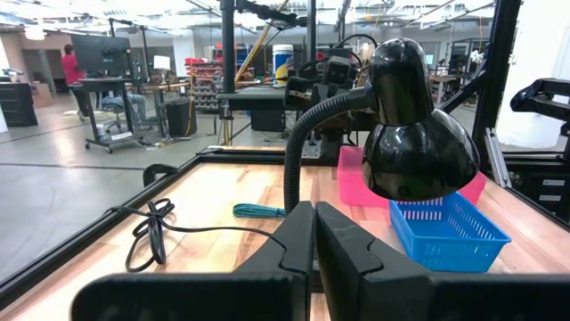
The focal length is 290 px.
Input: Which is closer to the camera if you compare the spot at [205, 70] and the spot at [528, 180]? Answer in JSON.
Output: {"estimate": "spot at [528, 180]"}
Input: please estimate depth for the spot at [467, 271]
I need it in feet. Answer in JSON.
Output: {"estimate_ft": 1.3}
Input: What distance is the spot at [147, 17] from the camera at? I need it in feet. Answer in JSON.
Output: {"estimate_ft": 14.1}
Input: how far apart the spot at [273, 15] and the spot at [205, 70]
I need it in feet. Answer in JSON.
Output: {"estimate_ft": 9.8}
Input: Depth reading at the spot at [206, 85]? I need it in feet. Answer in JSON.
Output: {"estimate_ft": 13.4}
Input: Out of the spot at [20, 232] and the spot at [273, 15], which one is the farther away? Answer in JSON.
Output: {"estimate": "spot at [20, 232]"}
